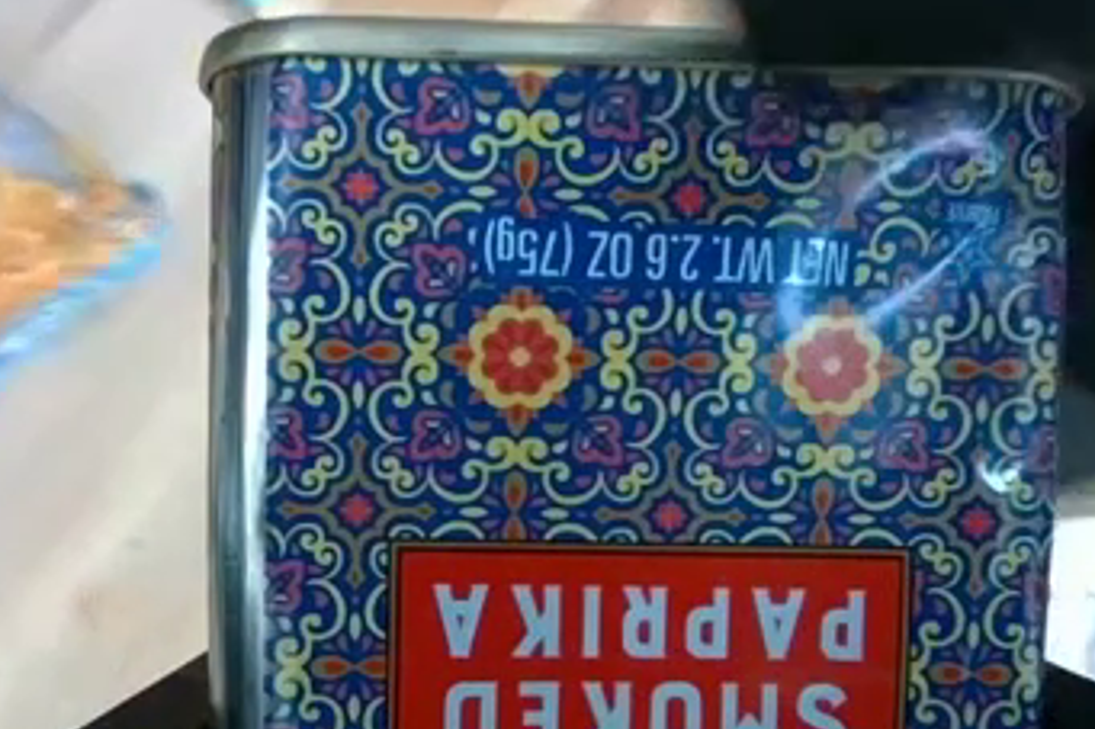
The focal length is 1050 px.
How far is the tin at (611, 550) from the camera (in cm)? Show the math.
Physical span ≈ 5.9 cm
Edge pixels: (216, 550), (1045, 550)
Span in the image = 1045 - 216 = 829 px
Distance = focal length * physical span / span in the image = 1050 * 5.9 / 829 = 7.5 cm
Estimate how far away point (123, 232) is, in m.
0.255
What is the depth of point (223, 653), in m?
0.074
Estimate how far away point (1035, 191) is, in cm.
7.1
